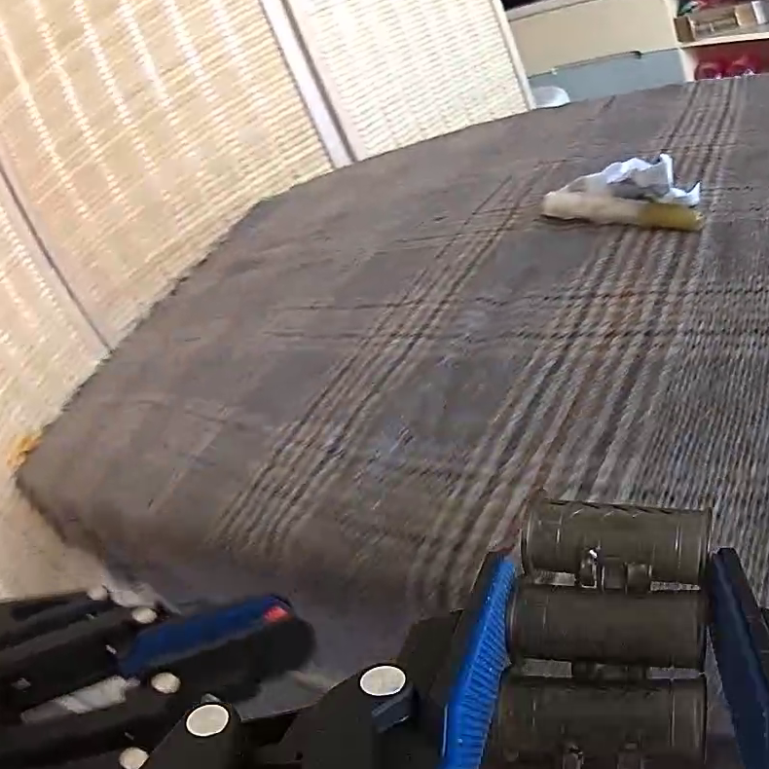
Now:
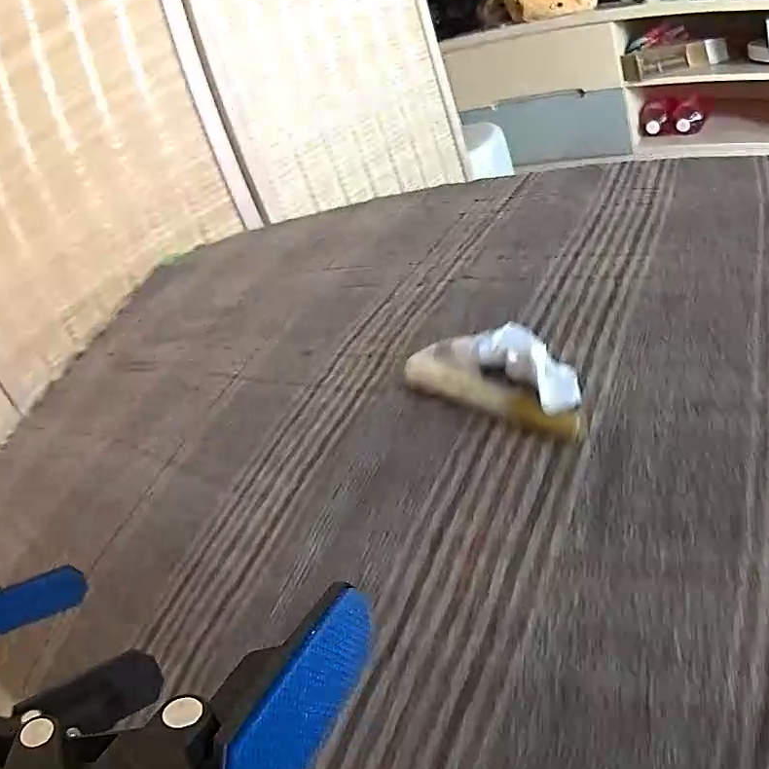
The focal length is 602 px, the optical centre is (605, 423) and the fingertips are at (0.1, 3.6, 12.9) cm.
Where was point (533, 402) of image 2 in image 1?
[662, 204]
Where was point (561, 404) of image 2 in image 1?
[686, 201]
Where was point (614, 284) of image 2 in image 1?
[707, 150]
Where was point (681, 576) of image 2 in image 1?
out of view
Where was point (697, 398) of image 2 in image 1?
out of view
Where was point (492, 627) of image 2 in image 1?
[647, 335]
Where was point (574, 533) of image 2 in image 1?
[706, 278]
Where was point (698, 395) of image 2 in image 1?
out of view
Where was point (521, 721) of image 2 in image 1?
[681, 385]
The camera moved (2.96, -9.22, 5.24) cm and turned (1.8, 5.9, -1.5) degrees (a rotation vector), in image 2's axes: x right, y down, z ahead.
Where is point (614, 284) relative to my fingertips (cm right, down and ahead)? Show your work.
Match in image 1: (707, 150)
Lens distortion: too large to triangulate
Depth ≈ 32.6 cm
Right of the camera ≈ 0.5 cm
Down from the camera ≈ -7.7 cm
Offset = (right, down, depth) - fingertips = (0.5, -7.7, 32.6) - (0.1, 3.6, 12.9) = (0.4, -11.3, 19.7) cm
Between the fingers? no
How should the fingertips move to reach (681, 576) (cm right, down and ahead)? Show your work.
Match in image 1: out of view, so can't triangulate
Depth ≈ 18.6 cm
Right of the camera ≈ 2.4 cm
Down from the camera ≈ 4.9 cm
Offset = (right, down, depth) - fingertips = (2.4, 4.9, 18.6) - (0.1, 3.6, 12.9) = (2.3, 1.3, 5.7) cm
Between the fingers? no
